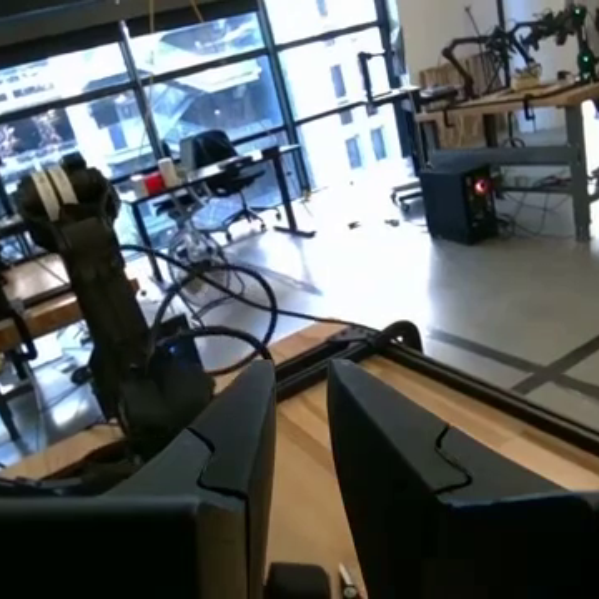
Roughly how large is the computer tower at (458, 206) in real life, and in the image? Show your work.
True size ≈ 53.1 cm
Opposite edges: (454, 160), (462, 241)
Size in the image = sqrt((462 - 454)^2 + (241 - 160)^2) = 81 px
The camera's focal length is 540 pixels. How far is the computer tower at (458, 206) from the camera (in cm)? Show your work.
Distance from the camera = focal length * true size / size in the image = 540 * 53.1 / 81 = 354.0 cm
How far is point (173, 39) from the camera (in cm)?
471.1
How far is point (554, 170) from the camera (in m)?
3.334
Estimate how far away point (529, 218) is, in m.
3.518
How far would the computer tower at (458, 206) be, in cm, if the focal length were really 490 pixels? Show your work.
Distance from the camera = focal length * true size / size in the image = 490 * 53.1 / 81 = 321.2 cm
